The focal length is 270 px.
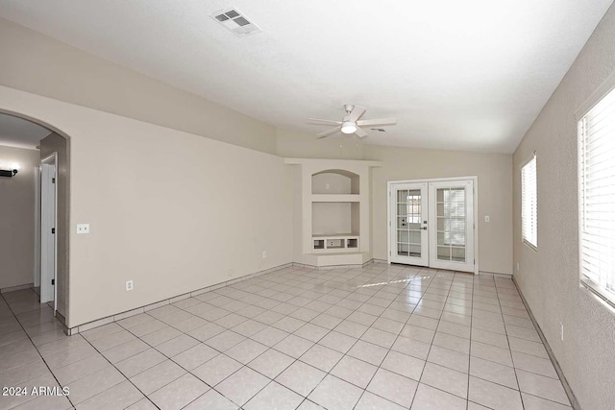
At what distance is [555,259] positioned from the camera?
8.08 feet

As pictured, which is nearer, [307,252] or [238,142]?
[238,142]

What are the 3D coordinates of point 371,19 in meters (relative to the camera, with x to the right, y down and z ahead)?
(0.49, -1.43, 2.06)

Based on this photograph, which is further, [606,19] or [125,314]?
[125,314]

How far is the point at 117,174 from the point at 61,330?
1.92 m

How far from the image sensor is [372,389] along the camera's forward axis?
6.86 ft

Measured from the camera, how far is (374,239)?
265 inches

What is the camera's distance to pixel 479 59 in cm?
232

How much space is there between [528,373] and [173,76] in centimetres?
509

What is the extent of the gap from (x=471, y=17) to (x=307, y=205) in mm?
4604

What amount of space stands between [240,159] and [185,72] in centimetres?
179

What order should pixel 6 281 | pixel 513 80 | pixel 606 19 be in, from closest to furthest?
pixel 606 19 < pixel 513 80 < pixel 6 281

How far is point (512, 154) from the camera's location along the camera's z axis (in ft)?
17.4

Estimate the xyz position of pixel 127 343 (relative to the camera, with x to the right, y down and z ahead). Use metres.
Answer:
(-1.89, 1.45, 2.79)

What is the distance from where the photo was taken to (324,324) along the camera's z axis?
3252 millimetres

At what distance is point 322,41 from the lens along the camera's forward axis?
2.42 m

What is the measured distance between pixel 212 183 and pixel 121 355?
2.64m

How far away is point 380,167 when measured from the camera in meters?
6.63

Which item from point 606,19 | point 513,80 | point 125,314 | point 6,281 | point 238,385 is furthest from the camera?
point 6,281

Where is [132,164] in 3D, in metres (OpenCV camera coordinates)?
(-2.27, -0.52, 3.45)

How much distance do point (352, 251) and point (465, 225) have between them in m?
2.52

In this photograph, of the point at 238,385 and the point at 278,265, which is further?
the point at 278,265

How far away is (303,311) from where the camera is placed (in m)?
3.63
